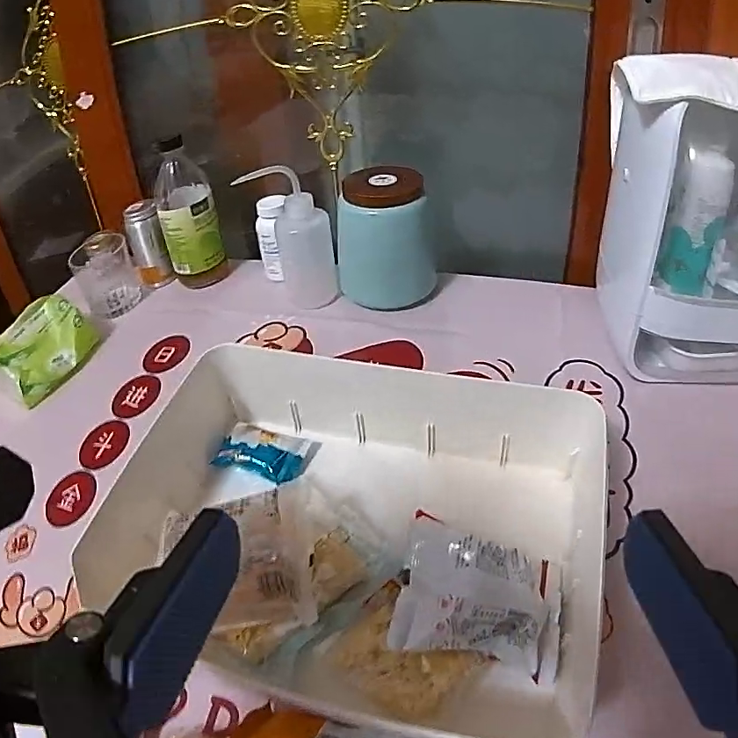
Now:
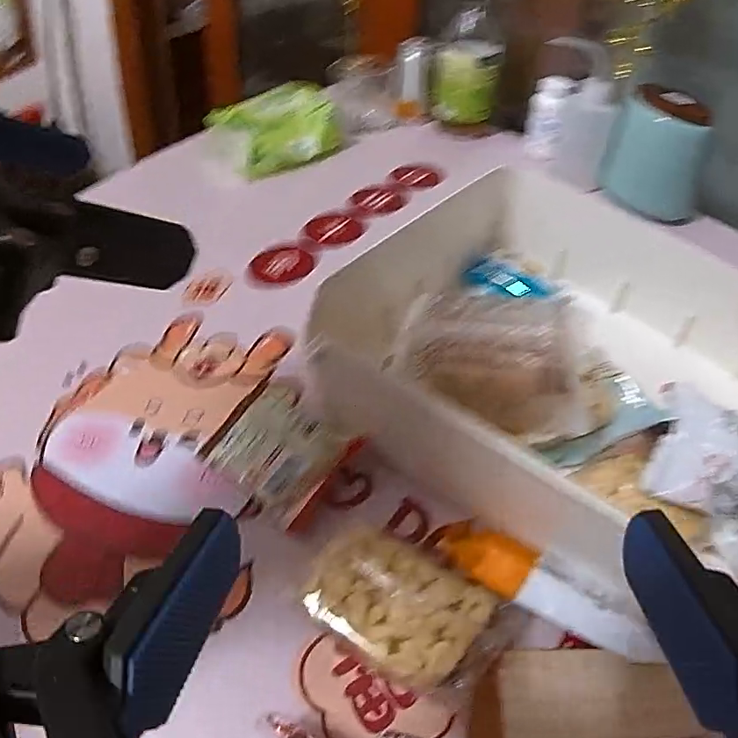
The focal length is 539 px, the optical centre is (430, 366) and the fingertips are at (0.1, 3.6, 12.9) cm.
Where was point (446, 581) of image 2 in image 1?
out of view
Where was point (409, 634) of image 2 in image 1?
out of view
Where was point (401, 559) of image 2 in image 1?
out of view
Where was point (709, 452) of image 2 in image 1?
[445, 595]
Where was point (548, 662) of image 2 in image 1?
out of view
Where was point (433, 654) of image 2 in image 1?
out of view
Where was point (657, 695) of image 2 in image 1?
out of view
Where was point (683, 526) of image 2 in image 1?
[440, 668]
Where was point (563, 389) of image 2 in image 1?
[285, 587]
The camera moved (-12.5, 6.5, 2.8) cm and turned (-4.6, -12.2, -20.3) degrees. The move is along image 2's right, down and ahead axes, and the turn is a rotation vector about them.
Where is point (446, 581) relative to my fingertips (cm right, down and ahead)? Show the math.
In image 1: out of view, so can't triangulate
Depth by eye: about 23.8 cm
Right of the camera: about 0.8 cm
Down from the camera: about 10.1 cm
Offset = (right, down, depth) - fingertips = (0.8, 10.1, 23.8) - (0.1, 3.6, 12.9) = (0.7, 6.5, 10.9) cm
If I closed now, would that point be between the fingertips? no
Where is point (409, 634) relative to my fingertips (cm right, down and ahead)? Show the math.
In image 1: out of view, so can't triangulate
Depth by eye: about 22.0 cm
Right of the camera: about -0.9 cm
Down from the camera: about 12.0 cm
Offset = (right, down, depth) - fingertips = (-0.9, 12.0, 22.0) - (0.1, 3.6, 12.9) = (-1.0, 8.4, 9.1) cm
If I closed now, would that point be between the fingertips? no
